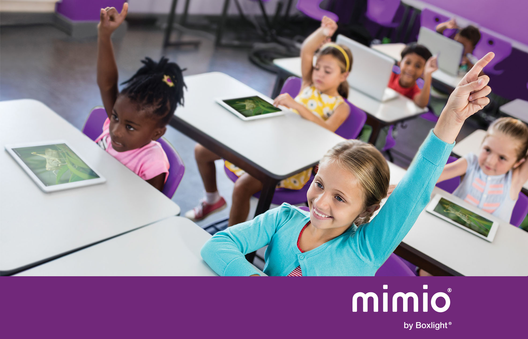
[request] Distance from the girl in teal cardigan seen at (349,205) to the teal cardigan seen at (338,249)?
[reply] 104 mm.
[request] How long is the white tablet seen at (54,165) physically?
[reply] 250 mm.
